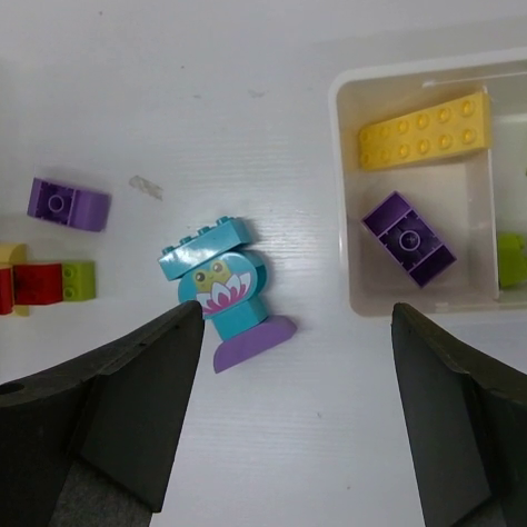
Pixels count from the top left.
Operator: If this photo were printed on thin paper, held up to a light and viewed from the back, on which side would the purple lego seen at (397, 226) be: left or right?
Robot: left
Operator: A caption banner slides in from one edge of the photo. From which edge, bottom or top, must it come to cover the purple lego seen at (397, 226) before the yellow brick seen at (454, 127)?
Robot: bottom
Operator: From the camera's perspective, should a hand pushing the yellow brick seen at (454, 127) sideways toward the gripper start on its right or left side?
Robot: right
